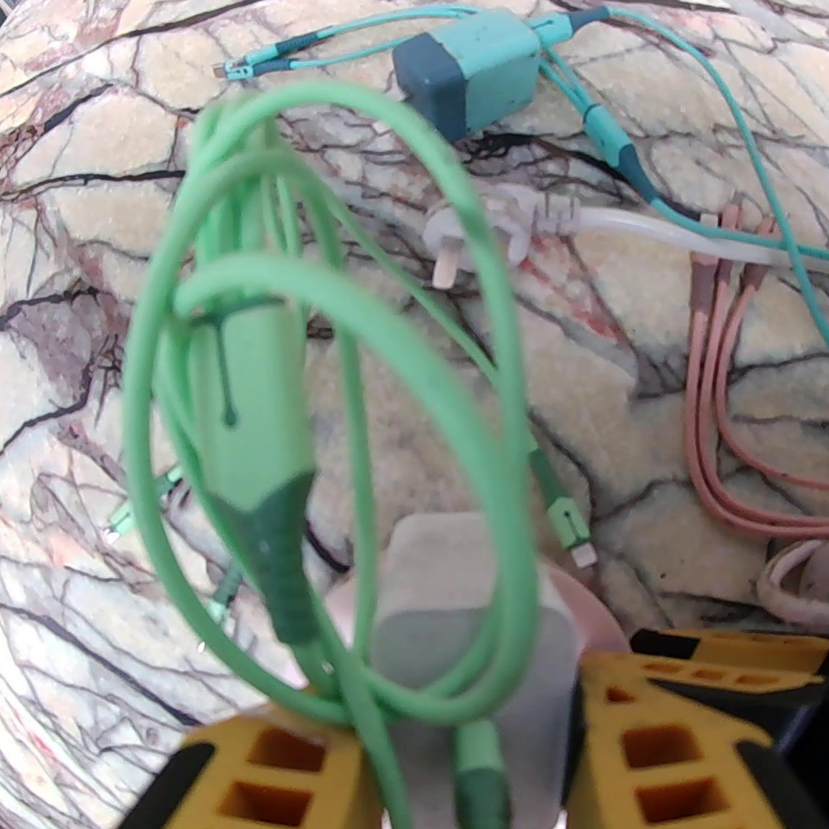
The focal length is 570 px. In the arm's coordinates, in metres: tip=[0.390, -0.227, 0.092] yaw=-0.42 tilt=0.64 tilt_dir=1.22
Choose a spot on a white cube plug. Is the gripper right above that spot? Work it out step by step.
White cube plug: pixel (463, 607)
Where the gripper would land: (446, 676)
Error right in the image: about 0.003 m
Error up in the image: about 0.016 m
Image right, in the arm's axes = (cos(yaw), sin(yaw)) = (cos(-0.42), sin(-0.42)) = (0.913, -0.408)
Image up, in the arm's axes = (-sin(yaw), cos(yaw)) = (0.408, 0.913)
Move = error right * image right + error up * image up = 0.003 * (0.913, -0.408) + 0.016 * (0.408, 0.913) = (0.009, 0.013) m
Target = tip + move = (0.390, -0.227) + (0.009, 0.013) = (0.399, -0.214) m
Distance to move = sqrt(0.009^2 + 0.013^2) = 0.016 m
Lined up (within 0.02 m)? 0.016 < 0.02, so yes
